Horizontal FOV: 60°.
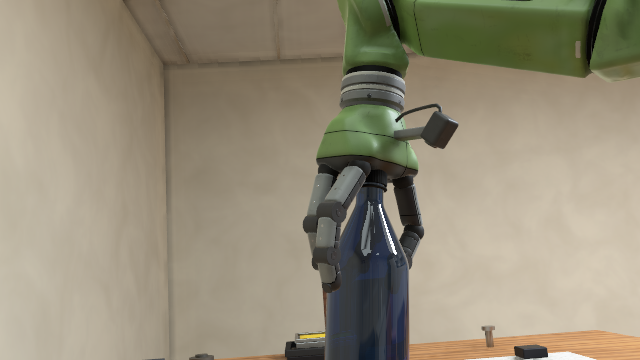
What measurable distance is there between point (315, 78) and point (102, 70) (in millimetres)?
1846

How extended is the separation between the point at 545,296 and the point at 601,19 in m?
4.14

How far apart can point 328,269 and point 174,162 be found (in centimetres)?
389.3

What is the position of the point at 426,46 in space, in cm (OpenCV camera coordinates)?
(9.1, -11.4, 47.2)

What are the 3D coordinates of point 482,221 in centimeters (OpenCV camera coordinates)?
(123.2, 31.5, 417.4)

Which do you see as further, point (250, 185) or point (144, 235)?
point (250, 185)

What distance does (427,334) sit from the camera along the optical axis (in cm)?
401.3

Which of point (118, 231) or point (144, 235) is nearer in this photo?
point (118, 231)

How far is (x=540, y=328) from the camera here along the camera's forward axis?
13.299ft

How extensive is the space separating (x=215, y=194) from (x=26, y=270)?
2232 mm

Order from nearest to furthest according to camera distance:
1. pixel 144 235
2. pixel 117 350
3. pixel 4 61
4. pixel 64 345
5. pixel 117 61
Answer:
pixel 4 61 → pixel 64 345 → pixel 117 350 → pixel 117 61 → pixel 144 235

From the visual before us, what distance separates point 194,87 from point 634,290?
3.68 metres

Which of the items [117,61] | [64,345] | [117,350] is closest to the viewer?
[64,345]

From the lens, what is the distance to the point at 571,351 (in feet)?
4.38

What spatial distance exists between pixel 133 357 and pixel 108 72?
61.95 inches

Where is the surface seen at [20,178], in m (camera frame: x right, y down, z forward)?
(-1.041, -0.005, 1.913)

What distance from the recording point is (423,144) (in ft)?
13.97

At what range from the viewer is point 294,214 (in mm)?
4124

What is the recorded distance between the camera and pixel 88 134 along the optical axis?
258.8 centimetres

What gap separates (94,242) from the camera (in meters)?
2.58

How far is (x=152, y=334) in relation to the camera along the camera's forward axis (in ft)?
11.47

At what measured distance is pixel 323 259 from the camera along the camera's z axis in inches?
16.79

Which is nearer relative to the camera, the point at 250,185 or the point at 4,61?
the point at 4,61
